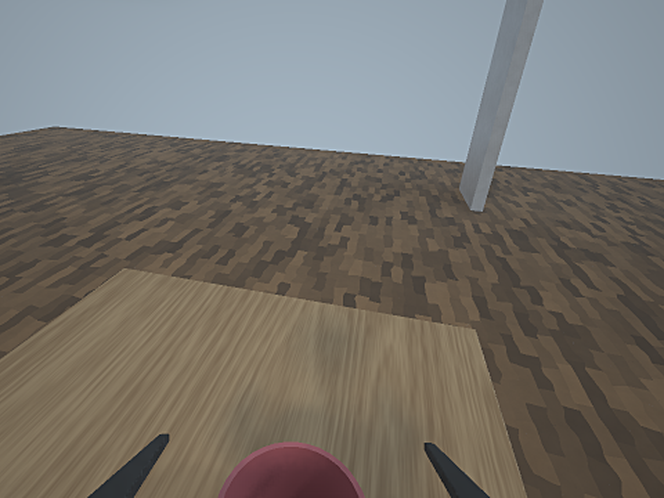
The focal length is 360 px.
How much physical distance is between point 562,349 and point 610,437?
372mm

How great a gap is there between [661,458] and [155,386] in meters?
1.333

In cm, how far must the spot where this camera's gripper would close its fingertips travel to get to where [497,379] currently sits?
128.0

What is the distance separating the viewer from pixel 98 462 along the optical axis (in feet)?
0.886

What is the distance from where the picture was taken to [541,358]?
4.510ft

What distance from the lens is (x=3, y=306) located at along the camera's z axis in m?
1.293

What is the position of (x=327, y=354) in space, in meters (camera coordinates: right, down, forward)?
(-0.009, 0.120, 0.410)

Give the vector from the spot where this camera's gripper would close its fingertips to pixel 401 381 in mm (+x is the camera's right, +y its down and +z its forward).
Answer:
(86, 57, 238)

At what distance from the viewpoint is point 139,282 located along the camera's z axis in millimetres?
496

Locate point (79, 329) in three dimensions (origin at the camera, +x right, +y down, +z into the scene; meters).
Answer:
(-0.302, 0.097, 0.398)

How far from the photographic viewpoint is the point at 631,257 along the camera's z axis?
7.340 ft

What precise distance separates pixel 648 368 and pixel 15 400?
1773 mm

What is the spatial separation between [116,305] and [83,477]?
0.233 meters

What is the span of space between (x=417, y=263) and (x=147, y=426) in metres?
1.744

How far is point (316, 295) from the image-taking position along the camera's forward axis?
158.7 cm

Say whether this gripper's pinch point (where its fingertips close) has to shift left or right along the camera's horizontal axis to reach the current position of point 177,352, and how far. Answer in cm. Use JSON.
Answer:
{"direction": "left", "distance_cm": 15.8}

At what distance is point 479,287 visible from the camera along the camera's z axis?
178.7cm

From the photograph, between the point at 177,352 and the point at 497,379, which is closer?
the point at 177,352

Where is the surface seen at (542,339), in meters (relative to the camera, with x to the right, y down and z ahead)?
(0.783, 0.346, 1.476)

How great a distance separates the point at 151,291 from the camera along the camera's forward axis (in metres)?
0.482

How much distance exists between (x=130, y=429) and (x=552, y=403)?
126.7 cm

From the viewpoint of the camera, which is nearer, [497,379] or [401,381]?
[401,381]

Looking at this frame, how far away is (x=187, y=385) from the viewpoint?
1.142 feet
